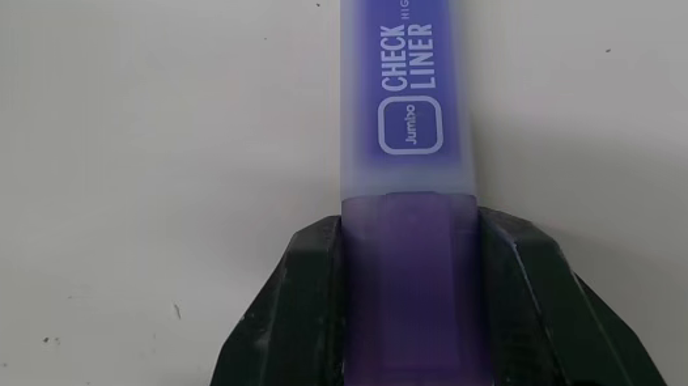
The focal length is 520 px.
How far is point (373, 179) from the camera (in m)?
0.09
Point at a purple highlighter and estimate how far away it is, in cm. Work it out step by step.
Location: (410, 212)
Edges: (342, 134), (468, 132)
Apparent span = √((468 − 342)² + (134 − 132)²) = 126 px
Actual span ≈ 2.3 cm
Distance from the camera = focal length × actual span ÷ apparent span = 520 × 2.3 ÷ 126 = 9.5 cm
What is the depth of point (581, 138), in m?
0.11
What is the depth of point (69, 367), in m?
0.10
